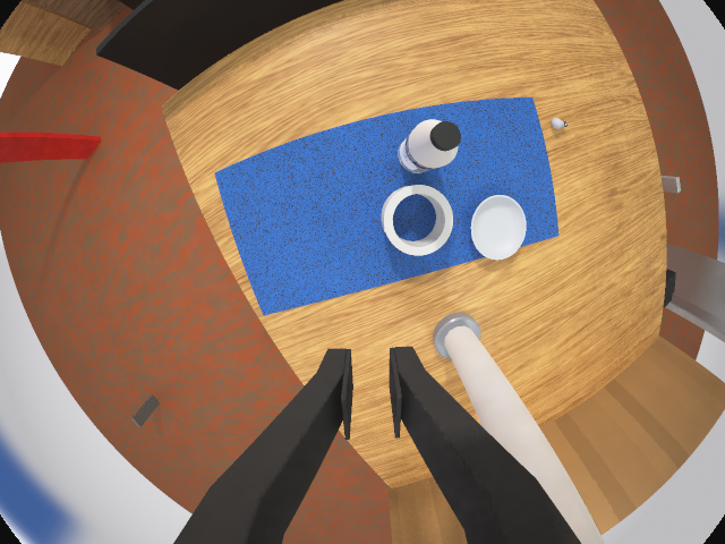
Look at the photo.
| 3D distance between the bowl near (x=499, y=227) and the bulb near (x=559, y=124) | 9 inches |
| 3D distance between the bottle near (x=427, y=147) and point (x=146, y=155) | 68 inches |
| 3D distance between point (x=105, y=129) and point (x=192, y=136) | 70 inches |
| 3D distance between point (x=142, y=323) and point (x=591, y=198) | 94 inches |
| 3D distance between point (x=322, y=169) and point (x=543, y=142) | 16 inches |
